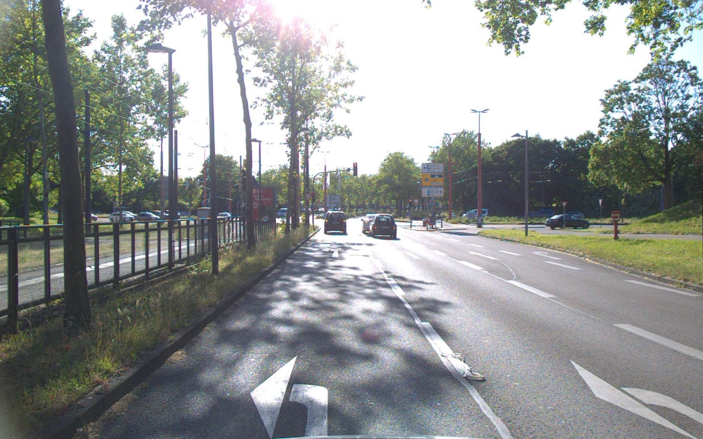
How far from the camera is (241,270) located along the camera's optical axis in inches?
534

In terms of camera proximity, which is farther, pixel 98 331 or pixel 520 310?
pixel 520 310

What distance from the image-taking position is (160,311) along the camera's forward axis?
279 inches

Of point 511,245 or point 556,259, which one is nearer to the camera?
point 556,259

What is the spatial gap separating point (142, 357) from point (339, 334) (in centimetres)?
267

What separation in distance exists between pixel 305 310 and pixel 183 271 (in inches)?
149

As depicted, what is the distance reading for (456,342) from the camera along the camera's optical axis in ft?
23.8

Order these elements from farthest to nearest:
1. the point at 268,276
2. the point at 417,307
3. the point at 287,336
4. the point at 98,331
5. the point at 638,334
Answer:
the point at 268,276, the point at 417,307, the point at 638,334, the point at 287,336, the point at 98,331

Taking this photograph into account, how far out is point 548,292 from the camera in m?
12.3

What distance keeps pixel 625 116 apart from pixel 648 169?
438 centimetres

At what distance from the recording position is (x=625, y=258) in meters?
18.6

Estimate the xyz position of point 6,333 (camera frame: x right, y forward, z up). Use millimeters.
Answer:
(-3373, 5692, -1077)

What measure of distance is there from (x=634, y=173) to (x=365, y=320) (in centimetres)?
4152

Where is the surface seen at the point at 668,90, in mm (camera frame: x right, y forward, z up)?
(21949, 41763, 8457)

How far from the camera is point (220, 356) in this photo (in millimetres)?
6296

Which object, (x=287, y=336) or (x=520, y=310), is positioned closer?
(x=287, y=336)

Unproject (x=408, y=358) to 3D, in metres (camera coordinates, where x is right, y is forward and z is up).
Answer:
(0.56, 6.49, -1.49)

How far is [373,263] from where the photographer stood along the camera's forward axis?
18.6 meters

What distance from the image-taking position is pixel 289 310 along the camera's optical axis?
9363mm

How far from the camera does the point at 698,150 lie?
3851cm

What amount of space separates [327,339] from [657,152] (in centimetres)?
4472

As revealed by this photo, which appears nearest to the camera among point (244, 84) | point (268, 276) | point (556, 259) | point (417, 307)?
point (417, 307)

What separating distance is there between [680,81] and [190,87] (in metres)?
38.3
